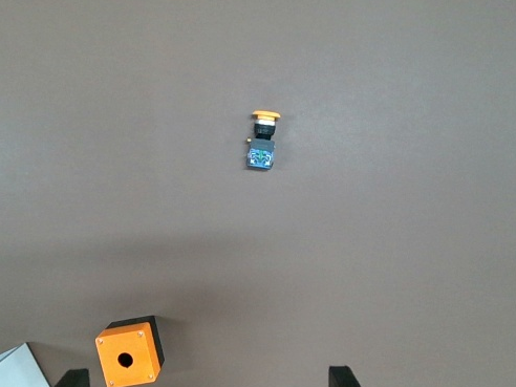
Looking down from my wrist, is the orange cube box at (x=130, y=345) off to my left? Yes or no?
yes
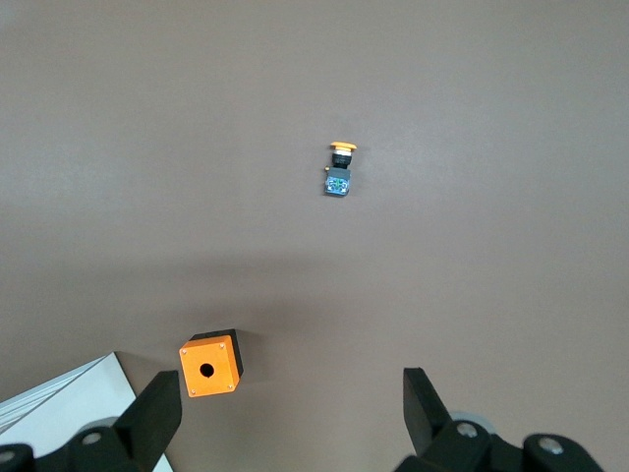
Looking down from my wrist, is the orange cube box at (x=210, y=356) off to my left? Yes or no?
yes
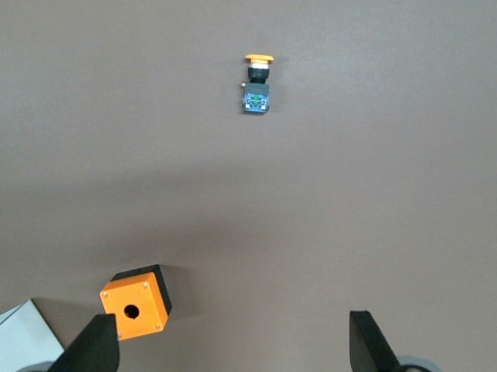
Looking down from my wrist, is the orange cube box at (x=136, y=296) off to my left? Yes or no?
yes
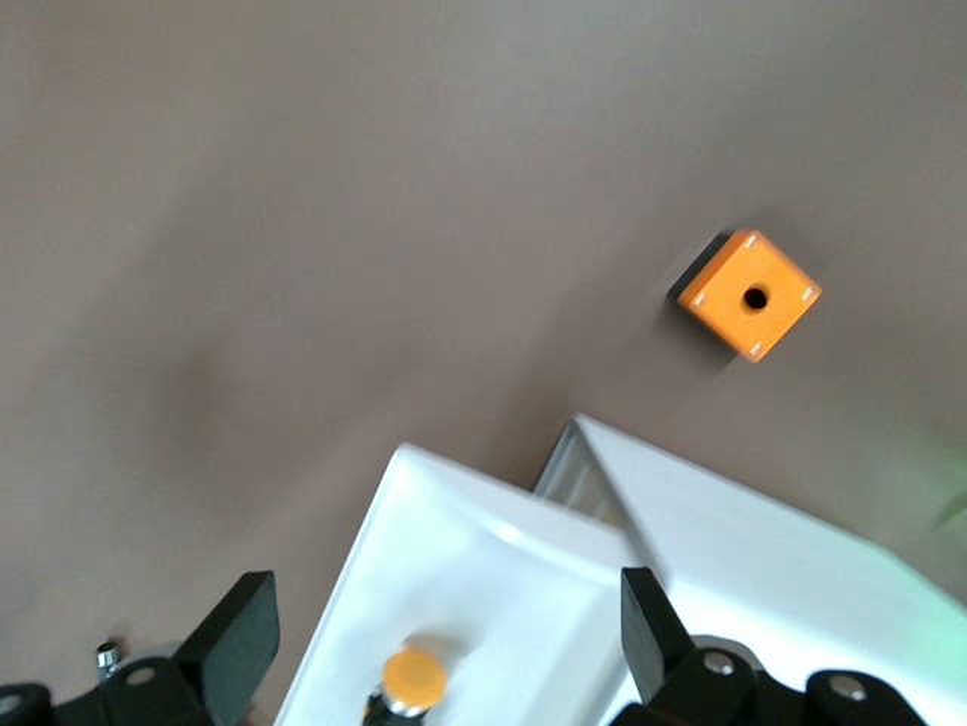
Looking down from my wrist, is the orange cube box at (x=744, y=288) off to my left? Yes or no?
no
